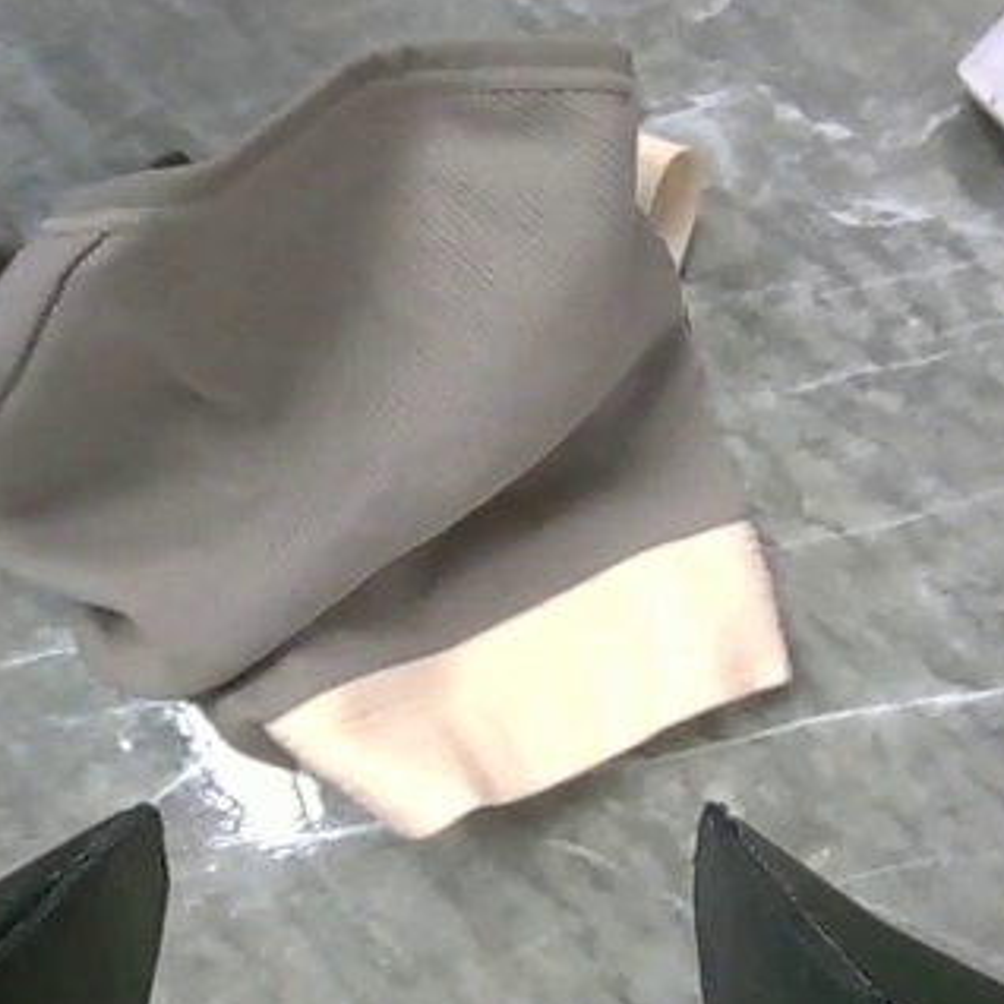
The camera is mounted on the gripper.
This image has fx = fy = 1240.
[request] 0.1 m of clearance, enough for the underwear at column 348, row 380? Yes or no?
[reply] No
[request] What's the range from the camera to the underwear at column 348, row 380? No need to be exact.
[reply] 0.23 m
